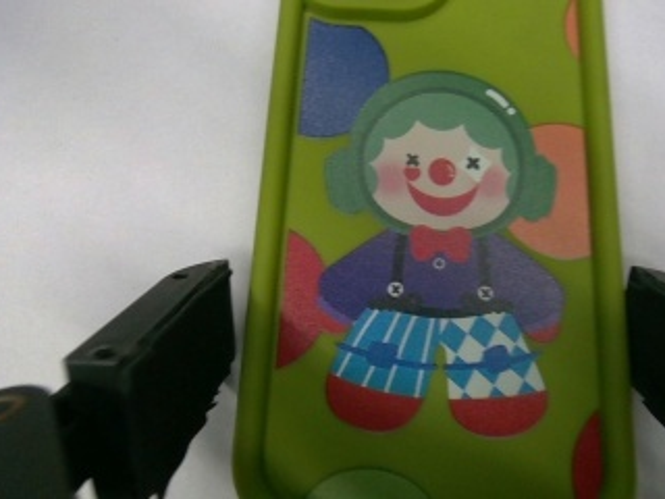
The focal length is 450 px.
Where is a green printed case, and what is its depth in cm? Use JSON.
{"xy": [433, 383], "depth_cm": 8.7}
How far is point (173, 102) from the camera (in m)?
0.115
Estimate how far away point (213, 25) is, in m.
0.119
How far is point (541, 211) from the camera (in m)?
0.094
